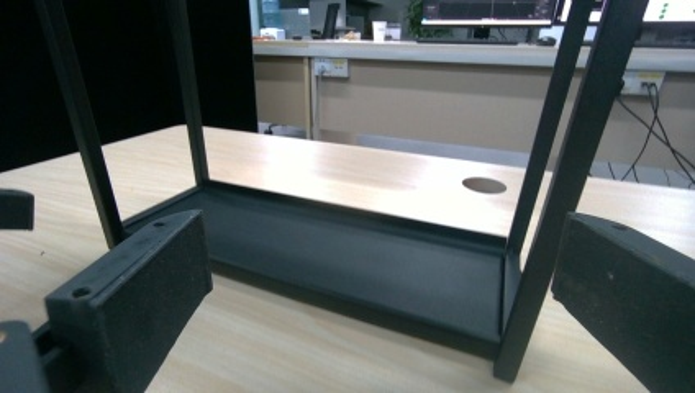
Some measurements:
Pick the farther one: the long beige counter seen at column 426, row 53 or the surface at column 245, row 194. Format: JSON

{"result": "long beige counter seen at column 426, row 53"}

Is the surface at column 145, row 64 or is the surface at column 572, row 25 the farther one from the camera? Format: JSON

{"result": "surface at column 145, row 64"}

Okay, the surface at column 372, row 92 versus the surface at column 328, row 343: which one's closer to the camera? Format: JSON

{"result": "surface at column 328, row 343"}

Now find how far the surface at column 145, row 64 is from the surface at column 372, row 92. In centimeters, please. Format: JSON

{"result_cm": 84}

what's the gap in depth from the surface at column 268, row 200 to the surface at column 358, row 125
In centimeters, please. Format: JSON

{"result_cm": 110}

